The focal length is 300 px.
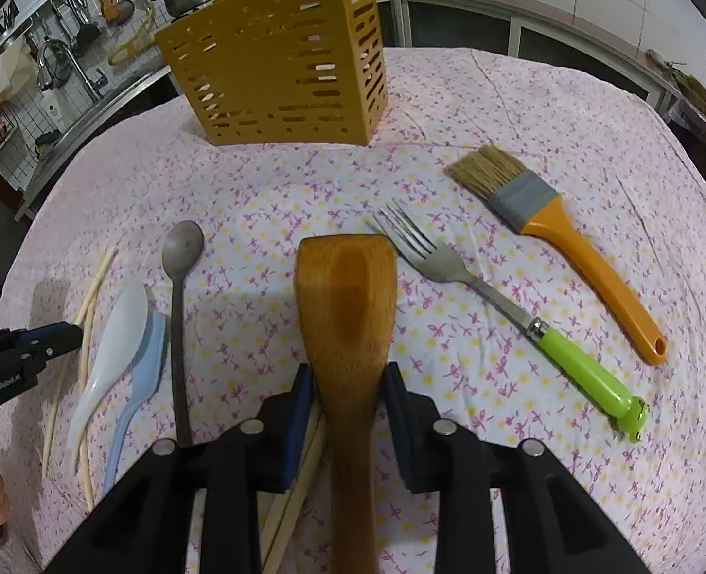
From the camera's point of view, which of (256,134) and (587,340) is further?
(256,134)

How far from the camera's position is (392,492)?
10.2cm

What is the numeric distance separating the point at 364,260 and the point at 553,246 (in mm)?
108

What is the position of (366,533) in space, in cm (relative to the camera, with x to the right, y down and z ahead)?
(0.6, 9.8, 8.9)

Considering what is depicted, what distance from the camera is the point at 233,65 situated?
155 mm

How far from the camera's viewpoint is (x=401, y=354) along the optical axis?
0.13 m

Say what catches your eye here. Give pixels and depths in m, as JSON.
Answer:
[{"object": "wooden spatula", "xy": [345, 294], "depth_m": 0.130}, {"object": "yellow slotted holder", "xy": [277, 64], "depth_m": 0.152}, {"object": "orange-handled brush", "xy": [539, 203], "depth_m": 0.142}, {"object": "green-handled fork", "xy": [443, 265], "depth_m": 0.145}]

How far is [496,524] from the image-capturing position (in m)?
0.09

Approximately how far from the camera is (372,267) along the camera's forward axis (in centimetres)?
13.7

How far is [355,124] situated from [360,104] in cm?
1.7

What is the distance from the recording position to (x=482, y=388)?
116mm

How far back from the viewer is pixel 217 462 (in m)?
0.06

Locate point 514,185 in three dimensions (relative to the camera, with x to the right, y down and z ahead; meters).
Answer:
(0.094, -0.060, 0.150)

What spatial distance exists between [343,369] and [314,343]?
0.67 inches

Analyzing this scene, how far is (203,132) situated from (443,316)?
28.2cm

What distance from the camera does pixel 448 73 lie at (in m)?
0.24

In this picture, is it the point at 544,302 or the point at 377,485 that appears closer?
the point at 377,485

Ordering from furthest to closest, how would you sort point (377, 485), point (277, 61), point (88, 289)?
point (88, 289) → point (277, 61) → point (377, 485)
